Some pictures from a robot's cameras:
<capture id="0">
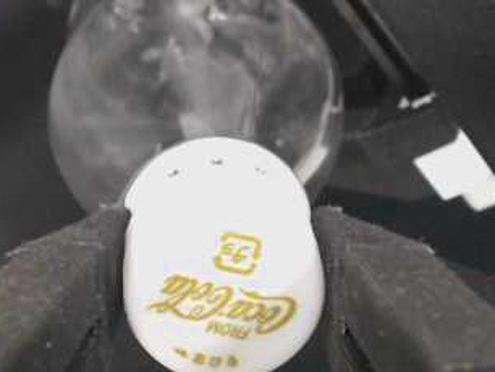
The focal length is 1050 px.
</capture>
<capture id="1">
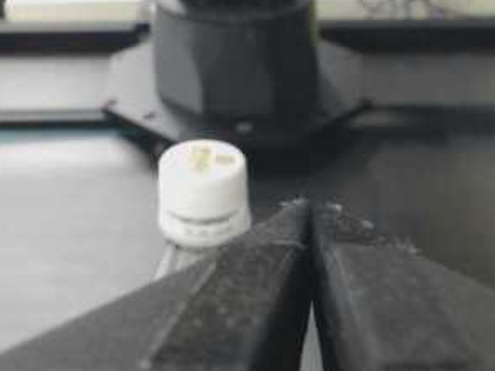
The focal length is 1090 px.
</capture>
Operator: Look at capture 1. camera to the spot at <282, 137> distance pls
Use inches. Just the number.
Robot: 30.5
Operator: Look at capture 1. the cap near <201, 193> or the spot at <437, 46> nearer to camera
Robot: cap near <201, 193>
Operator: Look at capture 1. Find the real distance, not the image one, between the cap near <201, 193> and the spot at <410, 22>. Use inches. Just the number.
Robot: 25.0
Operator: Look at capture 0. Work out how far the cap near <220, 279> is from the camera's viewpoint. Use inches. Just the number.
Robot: 6.4
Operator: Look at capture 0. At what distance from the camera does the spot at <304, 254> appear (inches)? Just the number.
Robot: 6.4
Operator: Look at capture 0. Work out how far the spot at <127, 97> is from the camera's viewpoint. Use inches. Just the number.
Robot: 8.5
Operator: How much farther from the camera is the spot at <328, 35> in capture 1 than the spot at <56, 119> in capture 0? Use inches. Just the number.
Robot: 29.0
